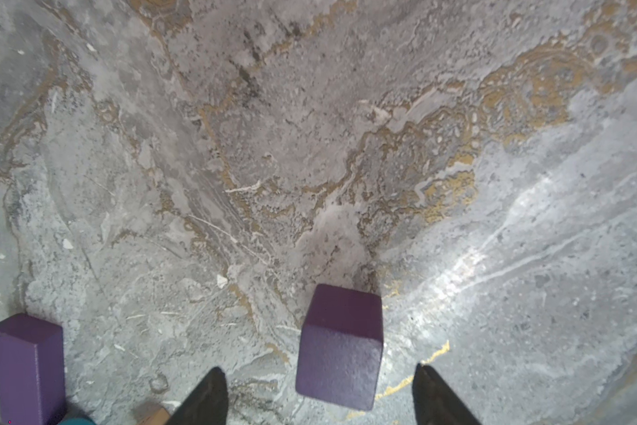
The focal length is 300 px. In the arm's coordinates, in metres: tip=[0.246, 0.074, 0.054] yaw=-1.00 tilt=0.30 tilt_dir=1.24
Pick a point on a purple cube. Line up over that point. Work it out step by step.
Purple cube: pixel (339, 343)
Spot straight below the gripper: (333, 353)
Offset right in the image ≈ 0.002 m
Offset up in the image ≈ 0.003 m
Image right, in the arm's axes = (cos(yaw), sin(yaw)) = (cos(-1.00), sin(-1.00)) = (0.540, -0.841)
Image up, in the arm's axes = (-sin(yaw), cos(yaw)) = (0.841, 0.540)
Move = offset right · image right + offset up · image up = 0.002 · (0.540, -0.841) + 0.003 · (0.841, 0.540) = (0.004, 0.000) m
New position = tip + move = (0.246, 0.074) + (0.004, 0.000) = (0.250, 0.074) m
Distance to move = √(0.004² + 0.000²) = 0.004 m
Lined up before moving (within 0.02 m)? 0.004 < 0.02, so yes
